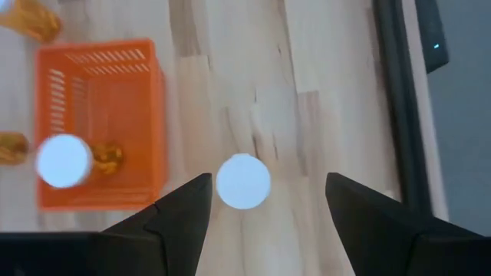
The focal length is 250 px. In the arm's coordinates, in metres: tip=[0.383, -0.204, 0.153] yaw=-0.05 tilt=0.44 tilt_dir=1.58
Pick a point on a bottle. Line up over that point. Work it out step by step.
Bottle: at (243, 182)
Spot straight below the gripper: (261, 171)
Gap right in the image ≈ -0.015 m
Gap up in the image ≈ -0.010 m
Image right, in the arm's axes = (cos(yaw), sin(yaw)) = (cos(-0.05), sin(-0.05)) = (0.999, -0.050)
Image up, in the arm's axes = (-sin(yaw), cos(yaw)) = (0.050, 0.999)
Move = gap right × image right + gap up × image up = -0.015 × (0.999, -0.050) + (-0.010) × (0.050, 0.999) = (-0.015, -0.009) m
Target = tip + move = (0.383, -0.204) + (-0.015, -0.009) = (0.368, -0.213) m
Distance to move = √((-0.015)² + (-0.009)²) = 0.017 m
Lined up before the move (within 0.02 m)? 0.017 < 0.02, so yes
